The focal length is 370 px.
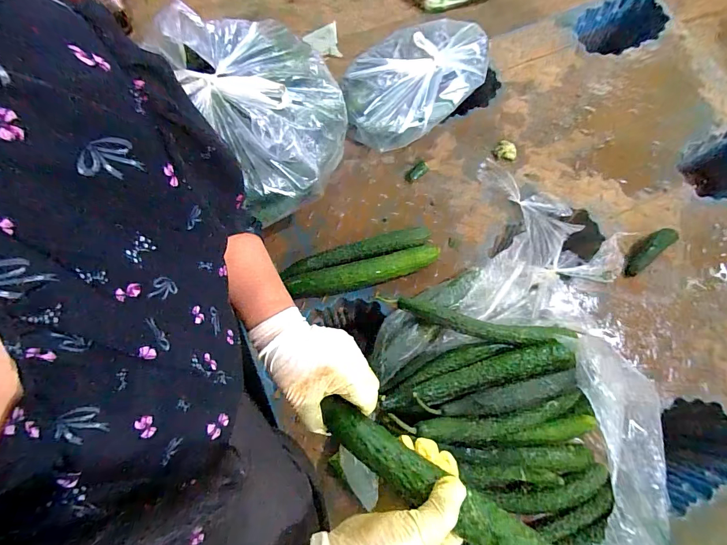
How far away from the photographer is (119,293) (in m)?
0.192

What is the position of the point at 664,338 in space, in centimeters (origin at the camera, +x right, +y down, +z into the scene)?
(55.6, 12.2, 67.6)

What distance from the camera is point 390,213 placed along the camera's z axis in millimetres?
733

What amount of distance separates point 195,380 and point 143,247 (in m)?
0.090

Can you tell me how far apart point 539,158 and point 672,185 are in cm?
27.9

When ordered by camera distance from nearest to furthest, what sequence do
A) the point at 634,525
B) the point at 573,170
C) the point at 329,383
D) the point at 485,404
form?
1. the point at 329,383
2. the point at 634,525
3. the point at 485,404
4. the point at 573,170

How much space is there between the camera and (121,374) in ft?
0.642

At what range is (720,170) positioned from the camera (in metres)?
0.828

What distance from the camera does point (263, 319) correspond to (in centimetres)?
36.3

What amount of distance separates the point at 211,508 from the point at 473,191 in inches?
26.99

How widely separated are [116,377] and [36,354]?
0.143ft

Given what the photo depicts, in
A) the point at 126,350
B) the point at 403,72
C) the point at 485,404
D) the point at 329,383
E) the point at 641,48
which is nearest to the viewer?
the point at 126,350

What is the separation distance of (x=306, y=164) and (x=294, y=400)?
0.355 meters

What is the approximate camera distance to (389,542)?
0.864 ft

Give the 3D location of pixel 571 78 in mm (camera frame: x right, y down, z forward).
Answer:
(475, -443, 835)

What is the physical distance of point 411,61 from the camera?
0.694 metres

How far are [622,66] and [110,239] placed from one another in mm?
1073

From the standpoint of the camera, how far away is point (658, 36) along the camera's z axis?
2.903 ft

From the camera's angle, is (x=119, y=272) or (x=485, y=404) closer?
(x=119, y=272)

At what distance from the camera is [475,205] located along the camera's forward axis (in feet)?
2.436

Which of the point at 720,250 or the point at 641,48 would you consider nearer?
the point at 720,250

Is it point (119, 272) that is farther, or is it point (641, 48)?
point (641, 48)

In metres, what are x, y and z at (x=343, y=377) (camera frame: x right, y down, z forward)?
(-0.018, 0.096, 0.334)
